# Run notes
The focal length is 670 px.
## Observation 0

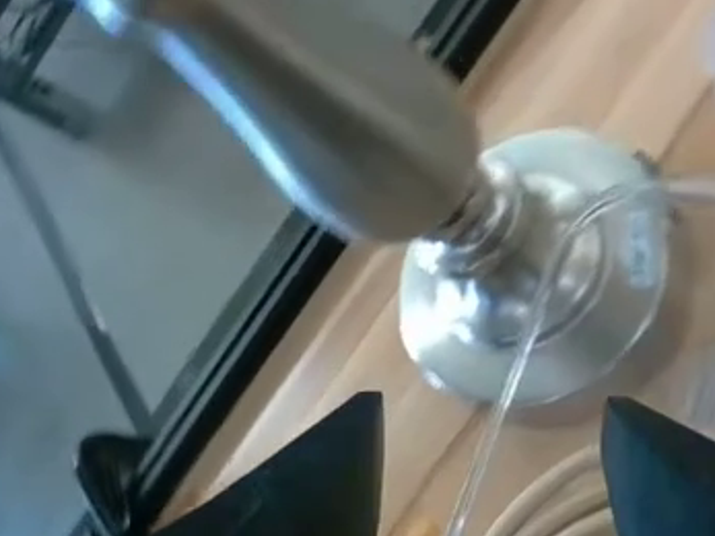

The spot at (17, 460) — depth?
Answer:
Looks like 202.8 centimetres.
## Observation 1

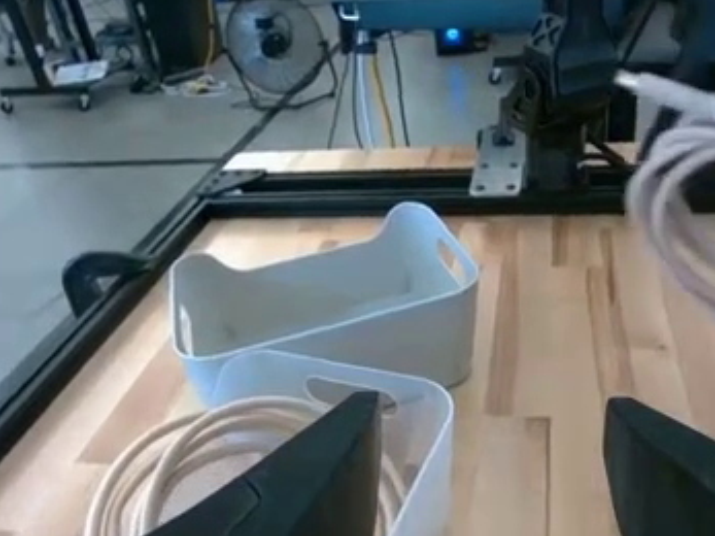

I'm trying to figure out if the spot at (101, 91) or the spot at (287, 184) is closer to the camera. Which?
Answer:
The spot at (287, 184) is nearer.
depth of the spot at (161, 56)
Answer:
Close to 426.3 centimetres.
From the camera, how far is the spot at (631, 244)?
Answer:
Its depth is about 58.7 centimetres.
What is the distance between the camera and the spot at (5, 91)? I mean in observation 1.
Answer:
About 430.8 centimetres.
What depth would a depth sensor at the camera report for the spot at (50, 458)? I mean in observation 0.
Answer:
I'd say 193.8 centimetres.
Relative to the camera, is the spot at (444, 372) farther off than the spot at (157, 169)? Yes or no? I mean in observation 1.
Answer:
no
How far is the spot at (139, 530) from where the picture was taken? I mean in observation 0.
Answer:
I'd estimate 40.3 centimetres.
